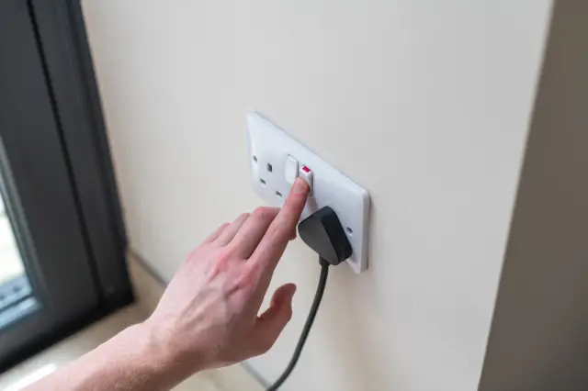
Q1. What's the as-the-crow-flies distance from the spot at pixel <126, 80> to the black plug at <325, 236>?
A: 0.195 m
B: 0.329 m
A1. B

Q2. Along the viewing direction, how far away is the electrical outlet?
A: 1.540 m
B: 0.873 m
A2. B

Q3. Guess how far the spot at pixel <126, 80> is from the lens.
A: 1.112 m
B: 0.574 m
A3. A

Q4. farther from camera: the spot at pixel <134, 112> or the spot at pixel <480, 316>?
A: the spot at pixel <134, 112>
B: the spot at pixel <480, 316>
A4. A

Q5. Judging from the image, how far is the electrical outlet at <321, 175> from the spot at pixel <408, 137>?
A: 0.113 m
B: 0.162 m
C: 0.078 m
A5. A

